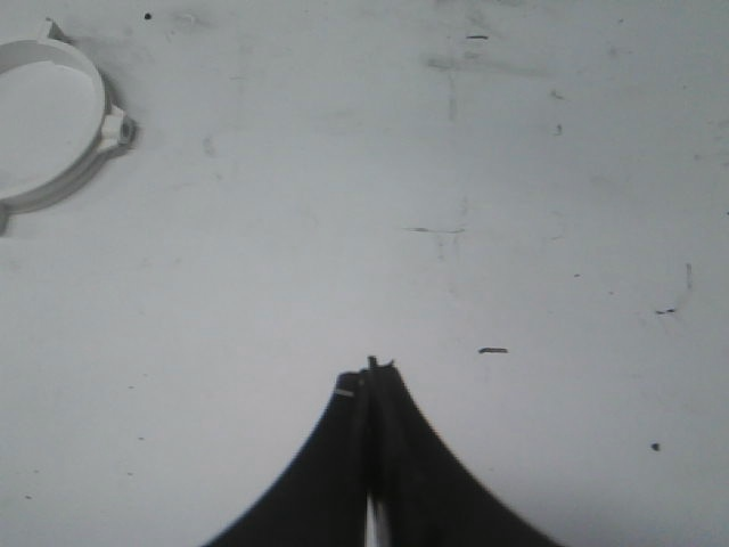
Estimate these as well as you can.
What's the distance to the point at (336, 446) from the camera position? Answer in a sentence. The depth is 0.083 m.
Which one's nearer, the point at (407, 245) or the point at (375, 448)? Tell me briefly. The point at (375, 448), I think.
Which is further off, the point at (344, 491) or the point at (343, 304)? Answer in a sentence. The point at (343, 304), it's more distant.
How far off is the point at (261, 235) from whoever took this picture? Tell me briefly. Looks like 0.341 m.
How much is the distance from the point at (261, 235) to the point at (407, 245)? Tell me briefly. About 0.089 m, straight-line.
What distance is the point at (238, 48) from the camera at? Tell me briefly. 0.392 m or so.
